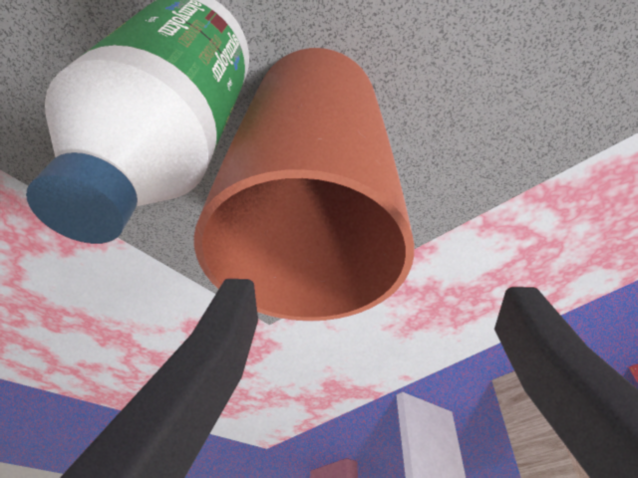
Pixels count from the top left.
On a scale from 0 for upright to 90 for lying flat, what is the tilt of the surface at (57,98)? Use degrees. 33 degrees
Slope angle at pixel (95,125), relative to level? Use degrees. 57 degrees
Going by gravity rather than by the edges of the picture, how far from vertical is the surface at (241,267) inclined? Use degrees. 1 degree
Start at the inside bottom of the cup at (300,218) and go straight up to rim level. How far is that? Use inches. 5.3 inches
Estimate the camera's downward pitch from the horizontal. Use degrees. 45 degrees
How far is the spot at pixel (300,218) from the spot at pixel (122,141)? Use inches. 4.9 inches
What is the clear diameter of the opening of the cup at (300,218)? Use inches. 3.4 inches
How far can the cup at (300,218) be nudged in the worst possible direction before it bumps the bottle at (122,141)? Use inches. 0.2 inches
